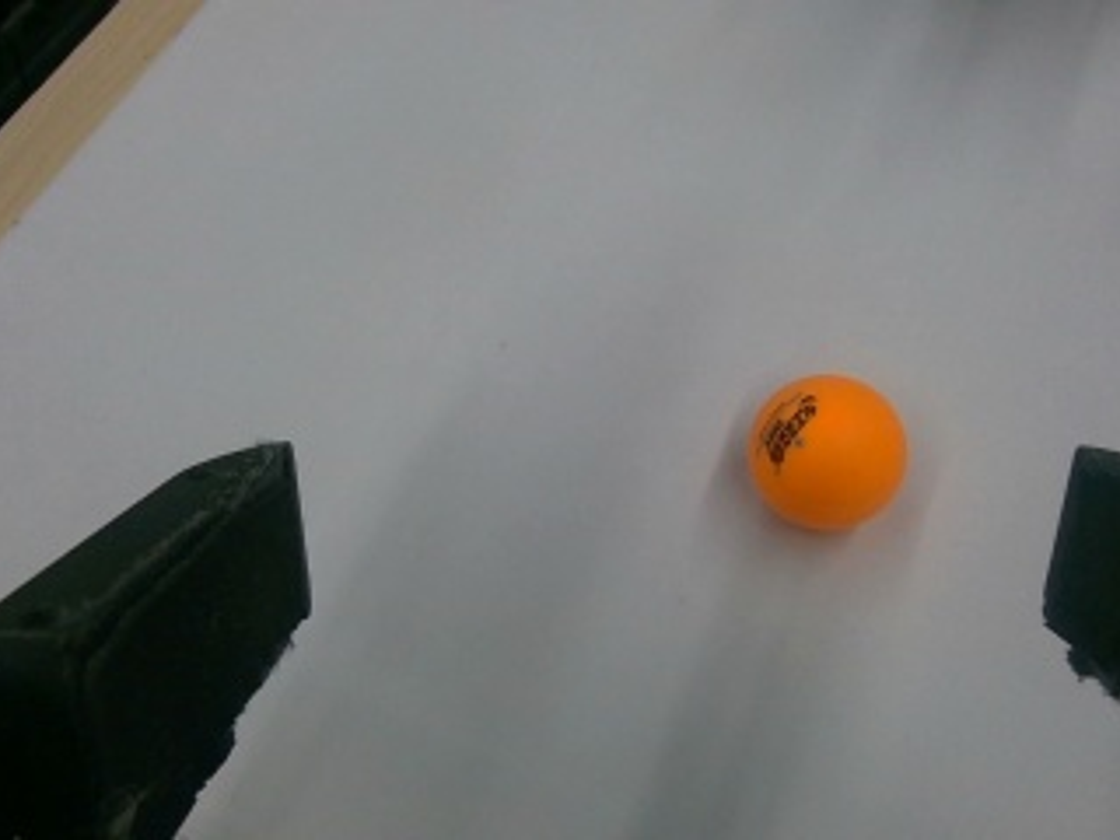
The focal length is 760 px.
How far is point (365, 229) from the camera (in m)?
0.301
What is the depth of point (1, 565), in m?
0.261
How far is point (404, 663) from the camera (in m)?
0.221
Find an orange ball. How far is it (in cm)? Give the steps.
Pixel: (827, 442)
Edges: (747, 453), (904, 453)
Span in the image = 904 − 747 = 157 px
Physical span ≈ 3.9 cm
Distance = focal length × physical span ÷ span in the image = 760 × 3.9 ÷ 157 = 18.9 cm
